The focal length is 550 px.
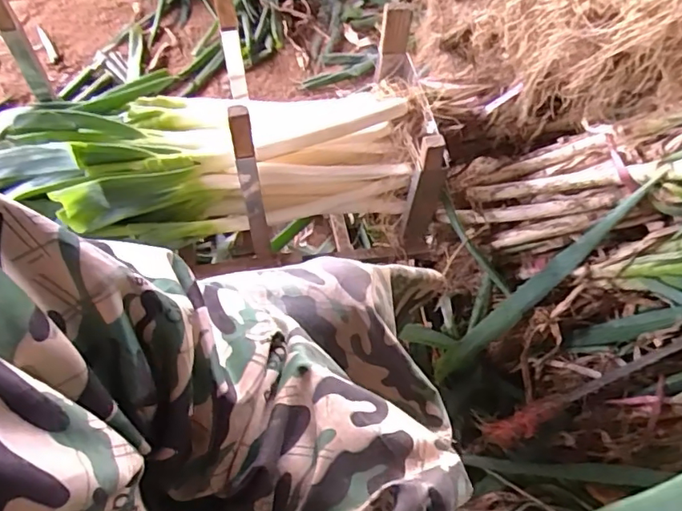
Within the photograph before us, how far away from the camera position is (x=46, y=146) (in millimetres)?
707

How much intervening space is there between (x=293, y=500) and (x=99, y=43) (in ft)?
4.375

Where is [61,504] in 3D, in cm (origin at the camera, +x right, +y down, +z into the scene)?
(-11.8, 10.5, 22.6)

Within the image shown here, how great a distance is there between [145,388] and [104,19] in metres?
1.394

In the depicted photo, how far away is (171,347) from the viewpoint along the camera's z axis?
0.304 m

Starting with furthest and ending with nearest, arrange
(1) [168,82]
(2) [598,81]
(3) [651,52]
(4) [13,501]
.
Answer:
(1) [168,82], (2) [598,81], (3) [651,52], (4) [13,501]

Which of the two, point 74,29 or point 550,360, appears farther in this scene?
point 74,29

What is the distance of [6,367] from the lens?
211 mm

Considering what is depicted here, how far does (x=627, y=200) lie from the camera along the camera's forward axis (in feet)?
2.448

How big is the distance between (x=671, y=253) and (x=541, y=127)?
277 mm

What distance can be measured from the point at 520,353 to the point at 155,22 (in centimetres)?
116.0

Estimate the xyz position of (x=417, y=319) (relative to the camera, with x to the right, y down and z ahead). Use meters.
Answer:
(0.132, 0.110, 0.942)

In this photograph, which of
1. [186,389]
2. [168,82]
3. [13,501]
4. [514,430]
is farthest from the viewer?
[168,82]

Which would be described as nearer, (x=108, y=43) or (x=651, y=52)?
(x=651, y=52)

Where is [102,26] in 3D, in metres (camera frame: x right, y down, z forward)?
(-0.610, -0.584, 1.376)

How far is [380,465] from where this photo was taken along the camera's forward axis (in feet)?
1.110

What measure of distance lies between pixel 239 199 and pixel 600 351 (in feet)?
1.921

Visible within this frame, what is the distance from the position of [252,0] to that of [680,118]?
1073 millimetres

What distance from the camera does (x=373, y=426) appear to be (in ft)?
1.131

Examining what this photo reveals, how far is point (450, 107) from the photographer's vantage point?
943 mm

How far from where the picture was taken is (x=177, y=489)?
0.343m

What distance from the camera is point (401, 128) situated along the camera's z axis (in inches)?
31.06

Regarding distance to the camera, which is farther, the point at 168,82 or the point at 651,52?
the point at 168,82
